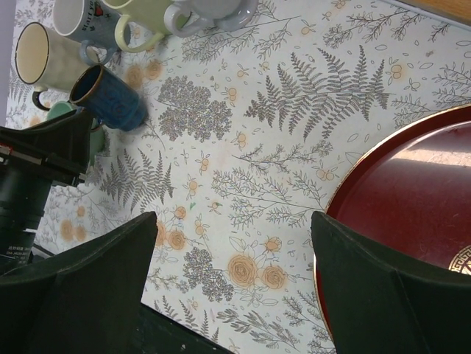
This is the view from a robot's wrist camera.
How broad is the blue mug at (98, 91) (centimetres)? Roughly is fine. about 6 centimetres
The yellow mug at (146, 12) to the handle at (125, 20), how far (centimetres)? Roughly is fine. about 3 centimetres
